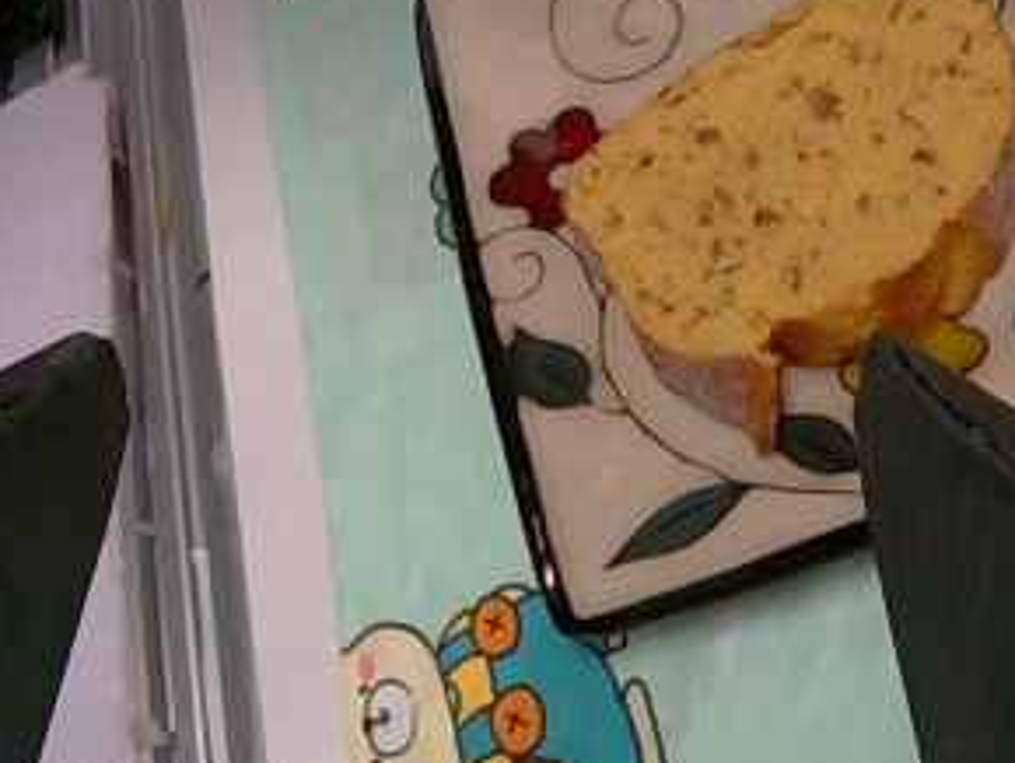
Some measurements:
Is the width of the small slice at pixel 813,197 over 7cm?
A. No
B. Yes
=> B. Yes
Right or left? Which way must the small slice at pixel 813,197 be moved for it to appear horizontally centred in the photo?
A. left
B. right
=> A. left
